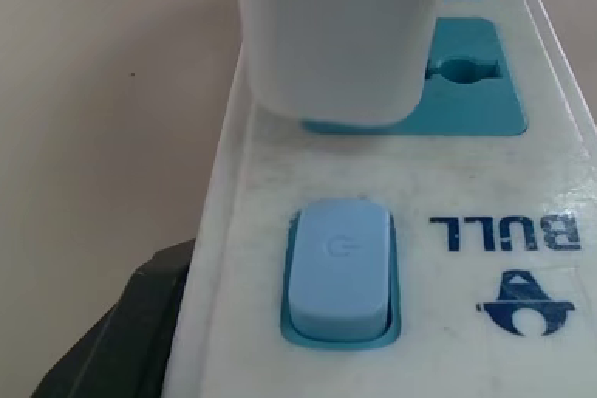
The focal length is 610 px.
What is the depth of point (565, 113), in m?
0.093
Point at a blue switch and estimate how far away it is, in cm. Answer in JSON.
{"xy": [339, 279], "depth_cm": 6.8}
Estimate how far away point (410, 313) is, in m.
0.069
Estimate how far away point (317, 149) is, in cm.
8.7
